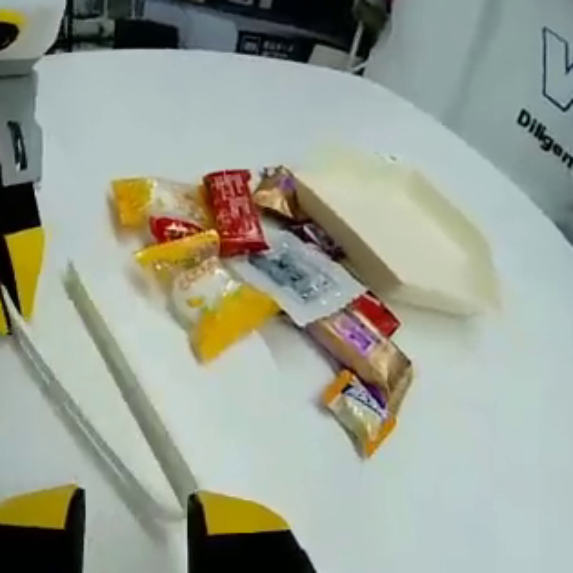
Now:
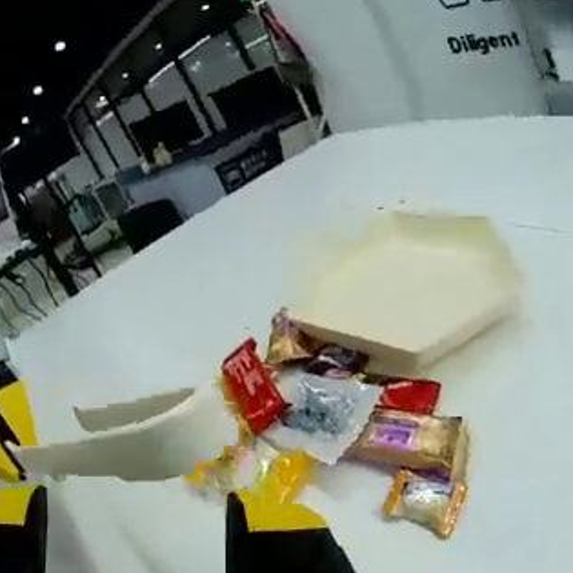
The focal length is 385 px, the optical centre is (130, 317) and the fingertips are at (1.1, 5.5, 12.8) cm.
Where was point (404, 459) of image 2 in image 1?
[355, 363]
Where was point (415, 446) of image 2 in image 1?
[371, 358]
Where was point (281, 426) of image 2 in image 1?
[247, 262]
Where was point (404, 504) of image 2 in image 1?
[344, 403]
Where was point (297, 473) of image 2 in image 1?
[258, 315]
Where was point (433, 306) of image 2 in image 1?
[413, 261]
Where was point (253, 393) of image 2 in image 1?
[235, 217]
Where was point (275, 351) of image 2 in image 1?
[262, 196]
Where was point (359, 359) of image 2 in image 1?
[337, 252]
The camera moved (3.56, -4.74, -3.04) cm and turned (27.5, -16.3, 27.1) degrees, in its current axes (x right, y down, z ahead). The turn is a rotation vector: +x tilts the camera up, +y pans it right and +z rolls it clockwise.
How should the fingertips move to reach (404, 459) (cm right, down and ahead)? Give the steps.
In image 1: (355, 363)
Lens distortion: too large to triangulate
Depth ≈ 15.3 cm
Right of the camera ≈ 14.2 cm
Down from the camera ≈ 7.4 cm
From the fingertips = (right, down, depth) − fingertips = (14.2, 7.4, 15.3) − (1.1, 5.5, 12.8) = (13.1, 1.9, 2.5) cm
Would closing now pinch that exact spot? no
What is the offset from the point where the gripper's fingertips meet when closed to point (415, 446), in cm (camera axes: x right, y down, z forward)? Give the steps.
In image 1: (371, 358)
Lens distortion: too large to triangulate
Depth ≈ 15.0 cm
Right of the camera ≈ 14.7 cm
Down from the camera ≈ 6.7 cm
From the fingertips = (right, down, depth) − fingertips = (14.7, 6.7, 15.0) − (1.1, 5.5, 12.8) = (13.6, 1.2, 2.2) cm
Would closing now pinch that exact spot? no
